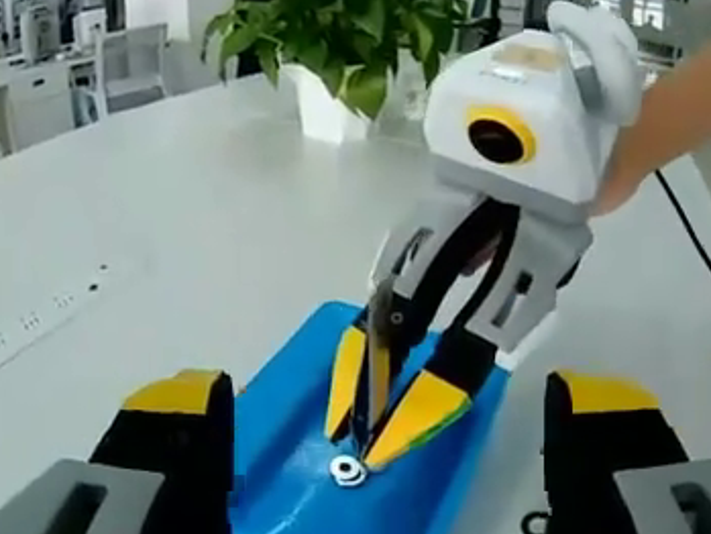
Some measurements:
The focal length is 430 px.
Which is farther out, pixel (247, 15) or pixel (636, 233)? -> Pixel (247, 15).
Is pixel (45, 13) located more distant from the camera compared to pixel (259, 416)? -> Yep.
what is distance between pixel (25, 127) and pixel (473, 235) -> Around 2.578 m.
What depth does the camera see pixel (141, 3) at? -> Around 2.666 m.
Say the depth of pixel (473, 235). -> Around 0.192 m.
distance from camera to pixel (25, 127)? -> Around 1.788 m.
Distance between pixel (259, 416) and pixel (141, 3) please -> Around 3.648 m.
I'd like to know the distance between pixel (247, 15) and pixel (45, 13). -> Around 2.959 m.
